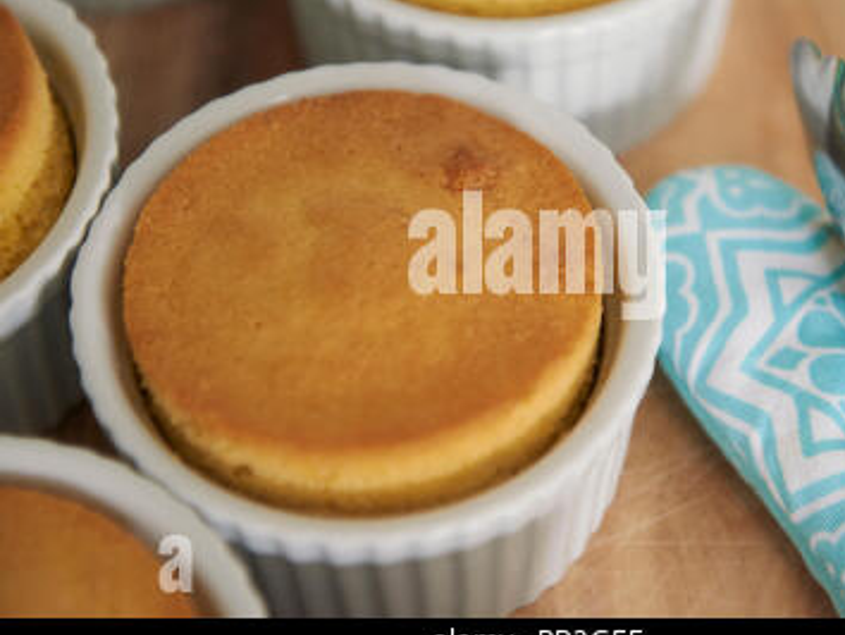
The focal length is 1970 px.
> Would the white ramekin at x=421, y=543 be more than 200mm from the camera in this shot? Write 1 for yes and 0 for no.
1
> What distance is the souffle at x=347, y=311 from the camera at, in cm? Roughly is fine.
31cm or so.
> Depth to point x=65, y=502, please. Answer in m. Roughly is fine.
Point x=65, y=502 sits about 0.28m away.
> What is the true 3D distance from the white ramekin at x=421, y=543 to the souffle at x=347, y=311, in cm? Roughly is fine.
4cm
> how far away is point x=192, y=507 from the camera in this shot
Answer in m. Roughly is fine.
Looks like 0.29m.
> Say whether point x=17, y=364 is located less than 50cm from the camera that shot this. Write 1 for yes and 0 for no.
1
